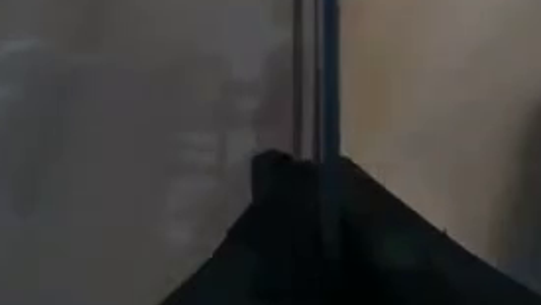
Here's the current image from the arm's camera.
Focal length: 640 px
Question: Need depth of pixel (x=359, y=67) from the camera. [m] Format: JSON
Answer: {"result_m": 0.224}

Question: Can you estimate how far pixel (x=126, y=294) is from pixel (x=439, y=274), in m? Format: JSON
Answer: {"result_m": 0.196}

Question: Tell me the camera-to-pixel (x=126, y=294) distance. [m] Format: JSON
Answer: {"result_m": 0.246}

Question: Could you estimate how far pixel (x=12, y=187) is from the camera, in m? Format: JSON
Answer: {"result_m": 0.245}

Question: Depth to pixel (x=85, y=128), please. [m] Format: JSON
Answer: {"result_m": 0.237}

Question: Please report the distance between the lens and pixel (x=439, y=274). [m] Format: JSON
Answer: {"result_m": 0.069}

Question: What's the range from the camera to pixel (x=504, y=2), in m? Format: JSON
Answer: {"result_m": 0.215}

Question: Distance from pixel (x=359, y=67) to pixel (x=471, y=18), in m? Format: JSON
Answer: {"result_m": 0.042}

